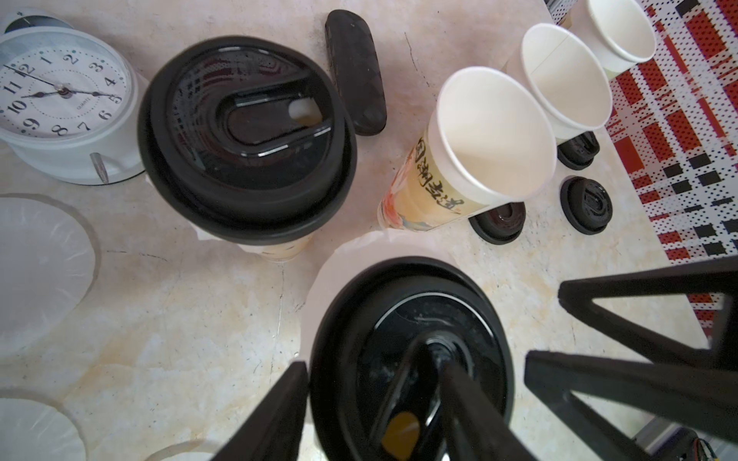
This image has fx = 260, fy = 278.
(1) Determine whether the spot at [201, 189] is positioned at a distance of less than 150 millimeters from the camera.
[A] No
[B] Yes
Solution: B
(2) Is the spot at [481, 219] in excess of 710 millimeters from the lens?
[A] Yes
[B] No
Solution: B
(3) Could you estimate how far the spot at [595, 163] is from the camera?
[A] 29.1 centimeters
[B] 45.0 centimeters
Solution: B
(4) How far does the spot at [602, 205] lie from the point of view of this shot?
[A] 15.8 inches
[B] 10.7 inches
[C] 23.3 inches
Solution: A
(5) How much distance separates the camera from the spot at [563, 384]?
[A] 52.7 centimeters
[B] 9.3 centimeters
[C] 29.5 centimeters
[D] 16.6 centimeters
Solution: B
